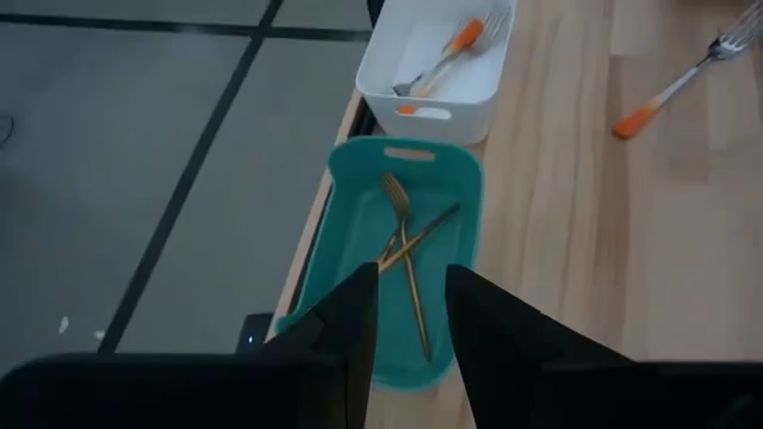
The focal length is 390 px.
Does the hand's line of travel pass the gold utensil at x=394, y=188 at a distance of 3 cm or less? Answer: No
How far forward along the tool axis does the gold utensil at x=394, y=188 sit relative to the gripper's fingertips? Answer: About 29.3 cm, forward only.
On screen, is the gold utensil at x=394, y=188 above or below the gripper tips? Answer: In the picture, the gold utensil at x=394, y=188 is above the gripper tips.
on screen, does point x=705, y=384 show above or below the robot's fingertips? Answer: Point x=705, y=384 appears below the robot's fingertips in the photo.
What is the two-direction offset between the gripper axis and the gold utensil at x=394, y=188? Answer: Go 0.1 cm left and 5.3 cm down.
